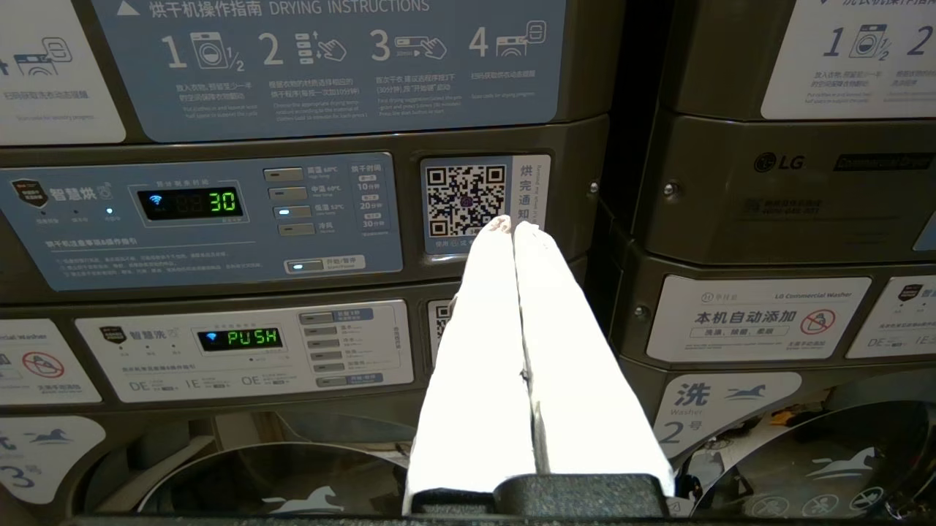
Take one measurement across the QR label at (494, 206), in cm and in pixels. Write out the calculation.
Physical span ≈ 10.1 cm
Edge pixels: (422, 210), (547, 204)
Apparent span = √((547 - 422)² + (210 - 204)²) = 125 px
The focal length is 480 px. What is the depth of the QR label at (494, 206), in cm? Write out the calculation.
Distance from the camera = focal length · physical span / apparent span = 480 · 10.1 / 125 = 38.8 cm
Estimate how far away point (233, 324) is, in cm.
42.4
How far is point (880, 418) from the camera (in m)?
0.602
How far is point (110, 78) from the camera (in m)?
0.306
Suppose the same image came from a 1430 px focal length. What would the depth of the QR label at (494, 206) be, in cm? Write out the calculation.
Distance from the camera = focal length · physical span / apparent span = 1430 · 10.1 / 125 = 115.5 cm
